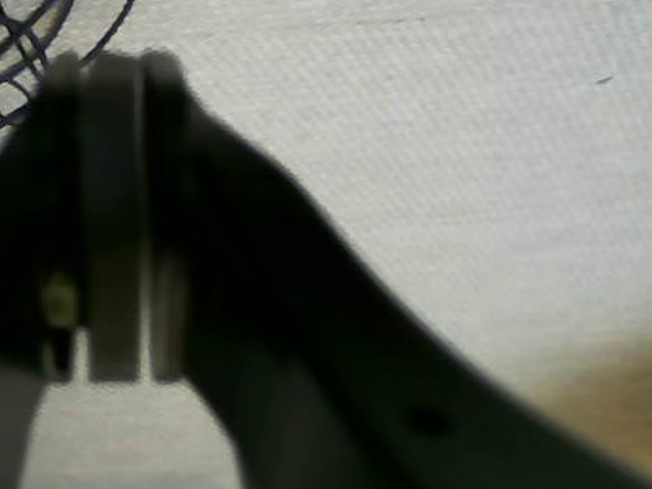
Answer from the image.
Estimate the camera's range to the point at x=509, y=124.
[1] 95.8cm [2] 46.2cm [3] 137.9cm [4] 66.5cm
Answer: [4] 66.5cm
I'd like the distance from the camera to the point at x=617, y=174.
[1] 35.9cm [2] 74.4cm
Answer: [2] 74.4cm
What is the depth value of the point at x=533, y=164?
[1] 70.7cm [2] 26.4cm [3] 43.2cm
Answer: [1] 70.7cm
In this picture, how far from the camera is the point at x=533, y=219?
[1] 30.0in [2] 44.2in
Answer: [1] 30.0in
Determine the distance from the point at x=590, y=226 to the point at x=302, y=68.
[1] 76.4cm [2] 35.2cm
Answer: [2] 35.2cm
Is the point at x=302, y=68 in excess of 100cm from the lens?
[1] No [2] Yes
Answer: [1] No
